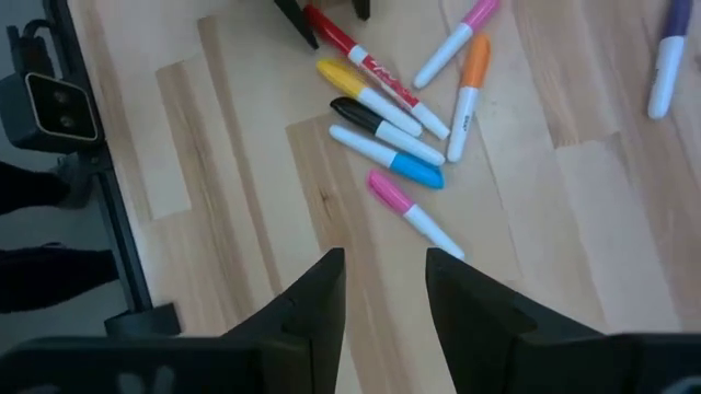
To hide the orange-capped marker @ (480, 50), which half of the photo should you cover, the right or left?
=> Right.
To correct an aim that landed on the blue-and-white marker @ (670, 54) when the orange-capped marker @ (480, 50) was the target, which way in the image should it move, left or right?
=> Left.
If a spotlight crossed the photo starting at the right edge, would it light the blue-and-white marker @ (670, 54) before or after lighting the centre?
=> Before.
